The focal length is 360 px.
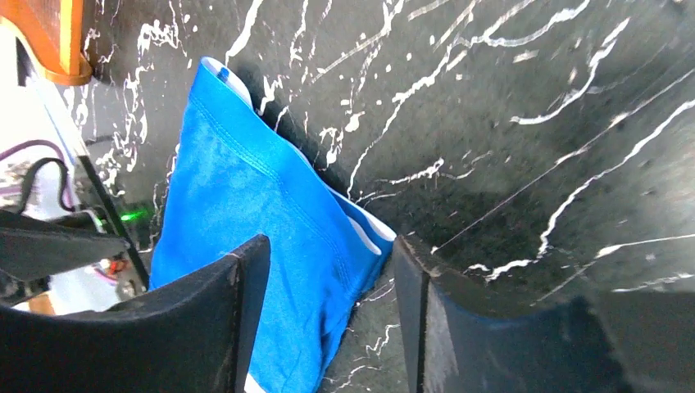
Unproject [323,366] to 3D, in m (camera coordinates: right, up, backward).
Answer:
(-0.015, -0.101, -0.214)

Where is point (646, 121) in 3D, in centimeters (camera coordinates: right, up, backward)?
(8.8, 2.3, -10.4)

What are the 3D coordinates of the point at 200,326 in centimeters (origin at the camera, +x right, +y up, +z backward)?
(-3.3, -2.8, -7.8)

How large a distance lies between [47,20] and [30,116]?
28.9 centimetres

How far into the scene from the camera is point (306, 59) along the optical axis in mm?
180

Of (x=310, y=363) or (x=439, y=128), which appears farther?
(x=310, y=363)

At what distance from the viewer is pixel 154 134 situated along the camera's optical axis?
11.85 inches

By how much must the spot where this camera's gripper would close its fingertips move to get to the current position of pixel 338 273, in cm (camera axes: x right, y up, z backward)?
(0.3, -2.0, -3.3)

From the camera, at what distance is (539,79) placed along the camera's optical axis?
119 millimetres

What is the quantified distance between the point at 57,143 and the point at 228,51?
1.419 ft

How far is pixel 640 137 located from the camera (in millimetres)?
106

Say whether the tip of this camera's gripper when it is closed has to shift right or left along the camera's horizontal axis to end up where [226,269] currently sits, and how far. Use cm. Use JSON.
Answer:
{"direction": "left", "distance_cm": 2.7}

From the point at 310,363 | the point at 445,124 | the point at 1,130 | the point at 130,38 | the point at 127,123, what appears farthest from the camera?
the point at 1,130

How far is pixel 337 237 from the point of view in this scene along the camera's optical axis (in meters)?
0.17

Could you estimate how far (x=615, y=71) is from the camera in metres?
0.11

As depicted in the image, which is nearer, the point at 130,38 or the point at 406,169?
the point at 406,169

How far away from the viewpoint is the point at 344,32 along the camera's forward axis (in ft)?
0.53

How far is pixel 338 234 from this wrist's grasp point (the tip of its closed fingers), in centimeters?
2.5

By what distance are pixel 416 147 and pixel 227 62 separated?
0.14m

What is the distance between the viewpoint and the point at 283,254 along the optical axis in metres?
0.21

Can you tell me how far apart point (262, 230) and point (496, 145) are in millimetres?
140

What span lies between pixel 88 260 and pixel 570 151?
0.31 meters

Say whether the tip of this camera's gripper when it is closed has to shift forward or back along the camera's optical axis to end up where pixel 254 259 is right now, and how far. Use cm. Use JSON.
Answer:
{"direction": "back", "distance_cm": 2.6}

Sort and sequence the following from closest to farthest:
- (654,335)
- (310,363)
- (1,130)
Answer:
(654,335) → (310,363) → (1,130)

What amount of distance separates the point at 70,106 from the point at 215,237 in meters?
0.33

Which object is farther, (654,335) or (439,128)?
(439,128)

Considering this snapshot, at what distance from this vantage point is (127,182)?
0.36 metres
